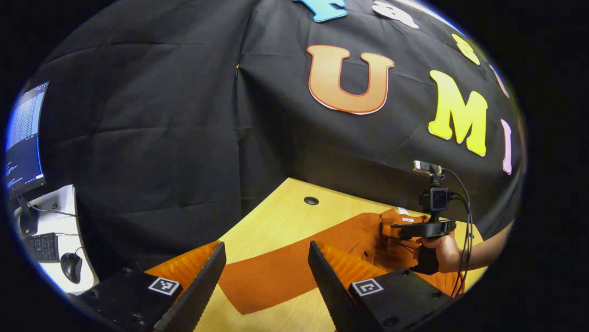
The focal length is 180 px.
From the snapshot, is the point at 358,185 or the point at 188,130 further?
the point at 358,185

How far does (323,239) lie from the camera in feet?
1.27

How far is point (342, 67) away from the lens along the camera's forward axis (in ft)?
1.69

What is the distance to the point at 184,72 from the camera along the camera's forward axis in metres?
0.45

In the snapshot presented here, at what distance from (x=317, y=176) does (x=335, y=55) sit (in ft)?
1.78

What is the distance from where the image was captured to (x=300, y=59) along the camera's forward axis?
21.51 inches

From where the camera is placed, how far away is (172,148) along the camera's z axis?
20.13 inches

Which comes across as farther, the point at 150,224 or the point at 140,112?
the point at 150,224

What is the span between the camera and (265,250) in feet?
1.06

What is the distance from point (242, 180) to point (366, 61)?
75.1 cm

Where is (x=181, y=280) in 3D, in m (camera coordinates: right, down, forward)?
(-0.066, 0.079, 0.066)

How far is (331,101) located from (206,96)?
1.473 feet

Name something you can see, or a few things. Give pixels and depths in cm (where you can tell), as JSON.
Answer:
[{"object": "monitor", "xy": [25, 137]}, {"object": "white desk", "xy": [66, 219]}, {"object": "outstretched sleeve", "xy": [274, 278], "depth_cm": 25.4}]

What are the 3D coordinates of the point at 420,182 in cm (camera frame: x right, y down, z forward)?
(48.4, 6.0, 53.7)

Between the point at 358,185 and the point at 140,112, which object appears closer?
the point at 140,112

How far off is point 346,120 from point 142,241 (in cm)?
99.2

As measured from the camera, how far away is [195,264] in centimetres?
8.9

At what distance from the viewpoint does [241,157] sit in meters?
0.71
